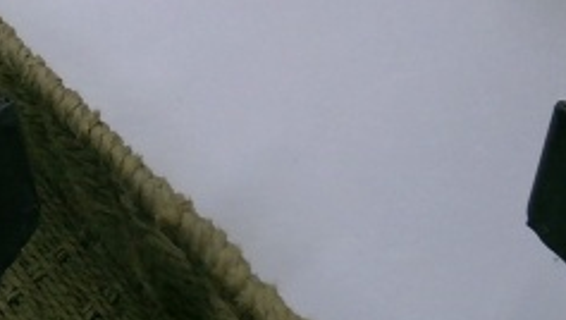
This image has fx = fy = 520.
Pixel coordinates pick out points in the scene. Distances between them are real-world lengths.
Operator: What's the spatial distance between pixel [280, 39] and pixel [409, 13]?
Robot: roughly 8.7 cm
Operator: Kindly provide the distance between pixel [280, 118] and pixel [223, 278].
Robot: roughly 18.0 cm
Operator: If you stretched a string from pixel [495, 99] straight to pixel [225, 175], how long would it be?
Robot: roughly 15.8 cm
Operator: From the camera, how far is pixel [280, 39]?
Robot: roughly 29.1 cm
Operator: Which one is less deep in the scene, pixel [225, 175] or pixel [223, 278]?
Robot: pixel [223, 278]
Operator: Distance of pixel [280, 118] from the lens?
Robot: roughly 25.9 cm
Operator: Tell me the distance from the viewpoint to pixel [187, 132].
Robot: roughly 24.5 cm
